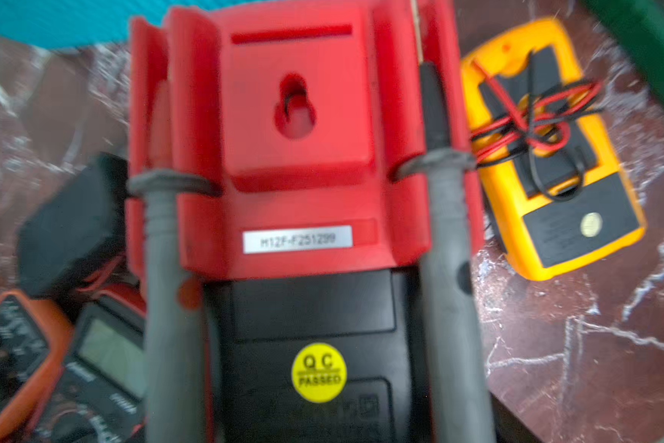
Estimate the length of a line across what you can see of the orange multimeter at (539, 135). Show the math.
Real span ≈ 13.7 cm
Endpoints: (505, 33), (584, 265)
Span in pixels = √((584 - 505)² + (265 - 33)²) = 245 px
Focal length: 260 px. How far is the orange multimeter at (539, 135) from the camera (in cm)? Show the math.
Depth = focal length · real span / span in pixels = 260 · 13.7 / 245 = 14.5 cm
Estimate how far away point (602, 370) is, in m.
0.180
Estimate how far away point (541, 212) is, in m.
0.152
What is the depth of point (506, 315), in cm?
18.8
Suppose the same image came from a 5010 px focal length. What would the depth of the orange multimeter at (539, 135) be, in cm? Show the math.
Depth = focal length · real span / span in pixels = 5010 · 13.7 / 245 = 280.2 cm
